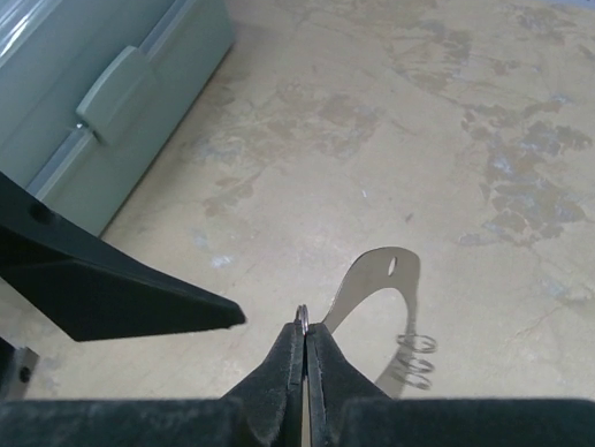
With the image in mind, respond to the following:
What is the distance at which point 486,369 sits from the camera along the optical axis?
403 mm

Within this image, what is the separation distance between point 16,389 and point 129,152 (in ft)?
1.283

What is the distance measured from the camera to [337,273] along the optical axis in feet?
1.560

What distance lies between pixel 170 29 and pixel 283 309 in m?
0.316

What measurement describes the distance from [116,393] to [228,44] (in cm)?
43.8

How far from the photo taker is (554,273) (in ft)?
1.407

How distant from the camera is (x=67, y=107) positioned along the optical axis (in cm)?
47.0

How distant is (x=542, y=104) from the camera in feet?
1.695

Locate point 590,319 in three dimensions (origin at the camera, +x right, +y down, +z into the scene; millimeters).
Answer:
(244, 80, 403)

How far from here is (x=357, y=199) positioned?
1.675 ft

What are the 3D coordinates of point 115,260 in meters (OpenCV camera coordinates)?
(-0.063, 0.013, 0.175)

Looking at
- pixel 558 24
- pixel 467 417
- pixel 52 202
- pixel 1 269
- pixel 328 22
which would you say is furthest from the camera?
pixel 328 22

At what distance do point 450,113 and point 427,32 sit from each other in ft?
0.425

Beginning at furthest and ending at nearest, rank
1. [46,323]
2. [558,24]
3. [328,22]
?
[328,22] → [558,24] → [46,323]

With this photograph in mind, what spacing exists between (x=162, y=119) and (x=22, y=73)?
17.0cm

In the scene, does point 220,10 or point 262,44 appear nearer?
point 220,10

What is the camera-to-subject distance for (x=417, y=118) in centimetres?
54.4

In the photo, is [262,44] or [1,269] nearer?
[1,269]

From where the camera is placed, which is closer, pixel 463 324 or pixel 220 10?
pixel 463 324

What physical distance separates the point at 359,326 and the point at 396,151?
19.7 centimetres

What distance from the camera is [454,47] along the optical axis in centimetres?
58.3

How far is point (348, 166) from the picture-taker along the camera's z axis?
53.3 centimetres

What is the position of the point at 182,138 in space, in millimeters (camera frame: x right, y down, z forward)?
(-137, -101, 607)
